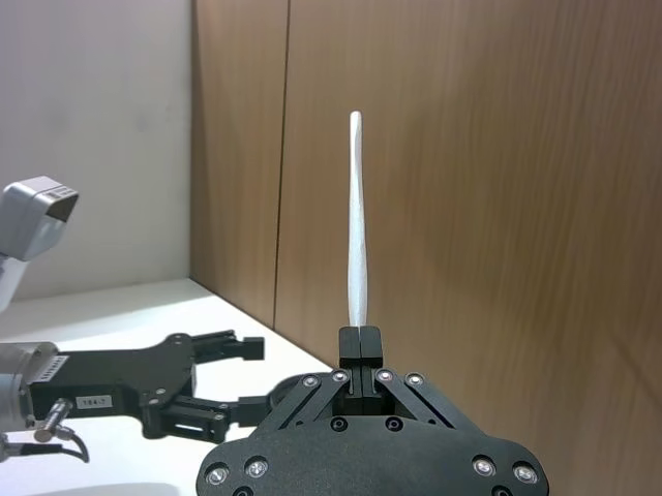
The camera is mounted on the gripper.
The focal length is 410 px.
Seen from the camera, the spot at 385,197 lies at a depth of 0.521 metres.
Seen from the camera, the spot at 453,49 lies at a depth of 0.429 metres.
Seen from the camera, the spot at 356,47 lies at a depth of 0.533 metres.
Seen from the camera, the spot at 437,30 lies at a depth of 0.442 metres.
Seen from the camera, the spot at 42,403 lies at a depth of 0.285 metres.
